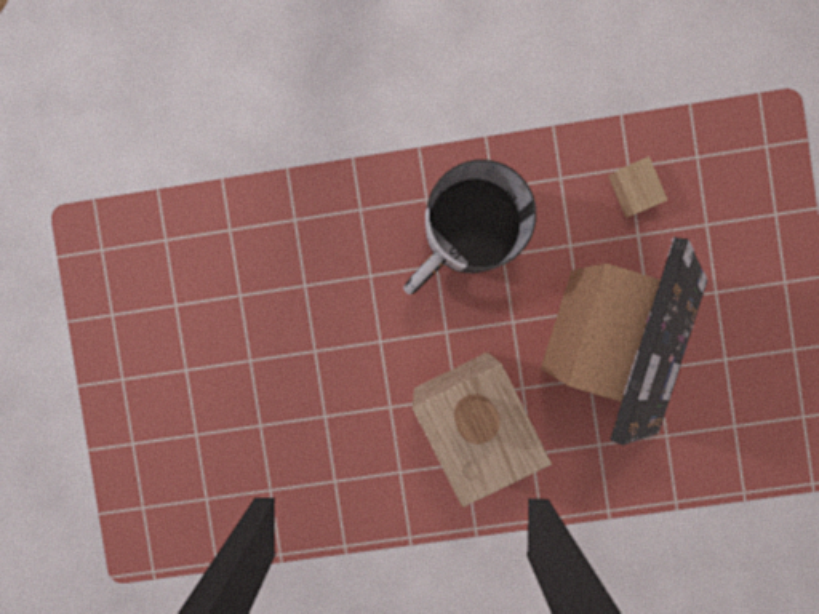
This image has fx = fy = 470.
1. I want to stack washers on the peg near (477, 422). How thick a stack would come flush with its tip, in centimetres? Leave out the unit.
1.9
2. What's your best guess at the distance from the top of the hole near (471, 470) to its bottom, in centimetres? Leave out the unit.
0.3
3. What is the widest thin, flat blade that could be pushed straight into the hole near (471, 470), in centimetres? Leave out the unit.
1.2
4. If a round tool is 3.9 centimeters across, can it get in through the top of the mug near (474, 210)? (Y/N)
Y
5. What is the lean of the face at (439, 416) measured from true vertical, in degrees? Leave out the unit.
90
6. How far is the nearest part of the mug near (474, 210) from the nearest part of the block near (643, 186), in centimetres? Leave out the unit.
7.7
